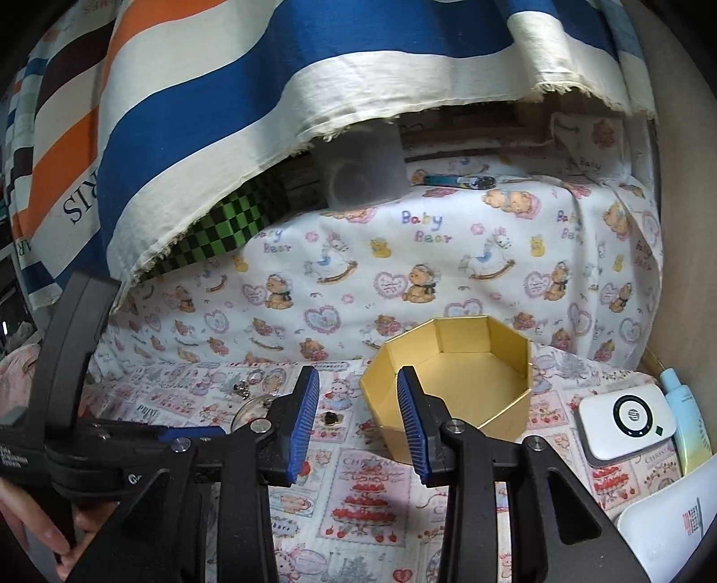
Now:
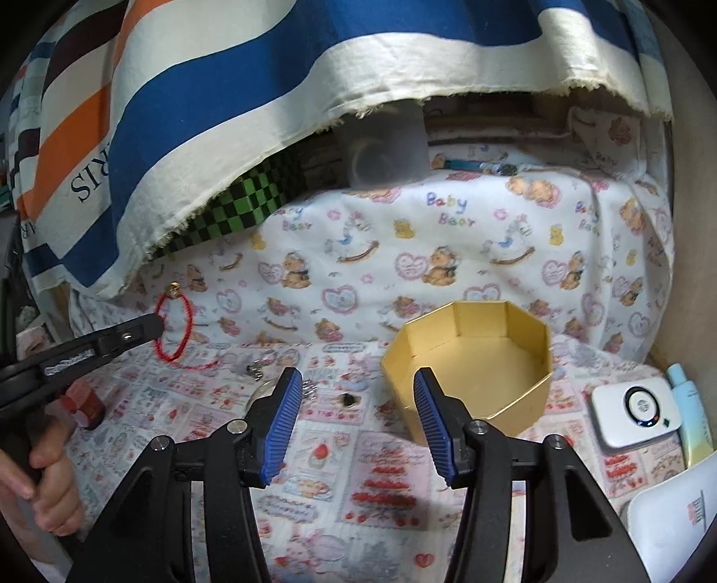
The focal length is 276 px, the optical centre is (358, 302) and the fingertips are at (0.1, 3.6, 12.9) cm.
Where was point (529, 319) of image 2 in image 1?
[511, 333]
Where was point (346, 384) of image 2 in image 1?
[329, 403]
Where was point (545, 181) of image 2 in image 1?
[523, 192]
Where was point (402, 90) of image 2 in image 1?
[369, 110]
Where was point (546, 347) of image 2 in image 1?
[527, 362]
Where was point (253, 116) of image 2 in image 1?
[232, 140]
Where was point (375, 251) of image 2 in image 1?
[354, 271]
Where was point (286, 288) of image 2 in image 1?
[269, 309]
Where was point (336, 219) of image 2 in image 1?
[314, 241]
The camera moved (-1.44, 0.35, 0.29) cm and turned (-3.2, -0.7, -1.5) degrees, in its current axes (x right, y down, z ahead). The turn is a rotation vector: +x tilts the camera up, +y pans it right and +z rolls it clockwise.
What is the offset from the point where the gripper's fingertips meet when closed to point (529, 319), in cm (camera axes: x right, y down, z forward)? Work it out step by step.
Match in image 1: (511, 333)
Lens distortion: too large to triangulate
Estimated depth ≈ 18.7 cm
Right of the camera ≈ 13.5 cm
Down from the camera ≈ 1.4 cm
Offset = (right, down, depth) - fingertips = (13.5, 1.4, 18.7) - (0.1, 3.6, 12.9) = (13.4, -2.2, 5.8) cm
If I closed now, would that point be between the fingertips? no
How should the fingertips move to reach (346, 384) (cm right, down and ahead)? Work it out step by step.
Match in image 1: (329, 403)
Lens distortion: too large to triangulate
Estimated depth ≈ 23.5 cm
Right of the camera ≈ -1.1 cm
Down from the camera ≈ 7.2 cm
Offset = (right, down, depth) - fingertips = (-1.1, 7.2, 23.5) - (0.1, 3.6, 12.9) = (-1.2, 3.6, 10.6) cm
If I closed now, would that point be between the fingertips? no
